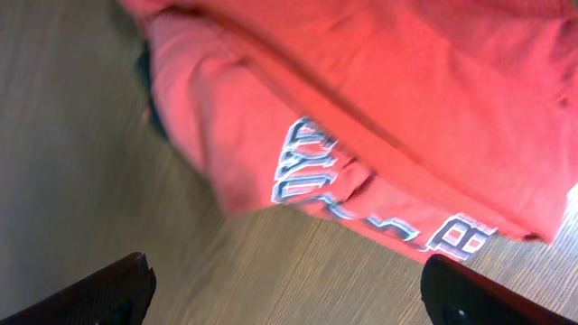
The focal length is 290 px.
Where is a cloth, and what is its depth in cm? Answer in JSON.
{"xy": [438, 94], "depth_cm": 22.0}
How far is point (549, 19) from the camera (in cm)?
22.3
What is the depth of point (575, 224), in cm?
23.4
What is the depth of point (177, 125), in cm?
22.7
